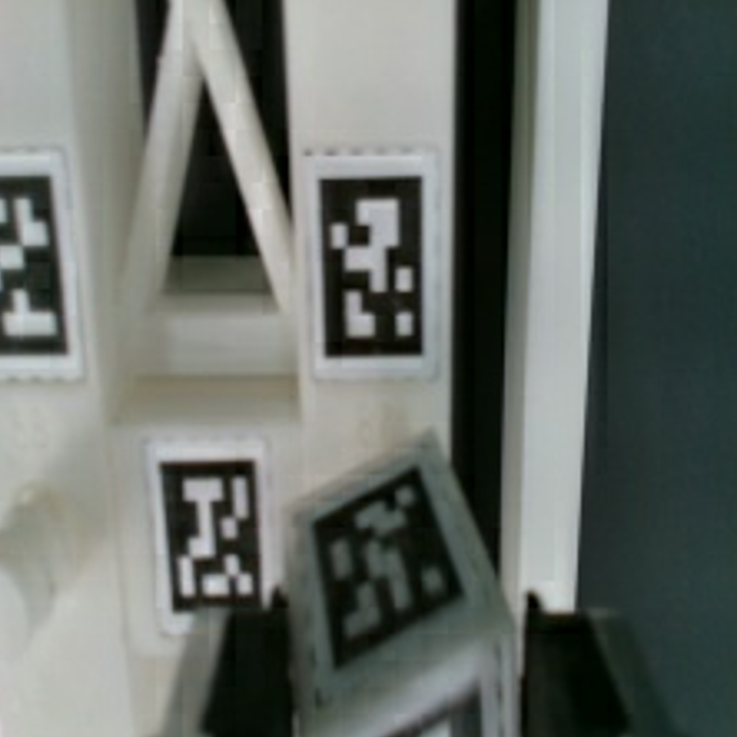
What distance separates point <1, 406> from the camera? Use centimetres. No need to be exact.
11
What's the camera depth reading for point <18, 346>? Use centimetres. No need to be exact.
11
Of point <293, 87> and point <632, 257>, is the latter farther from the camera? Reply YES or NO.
YES.
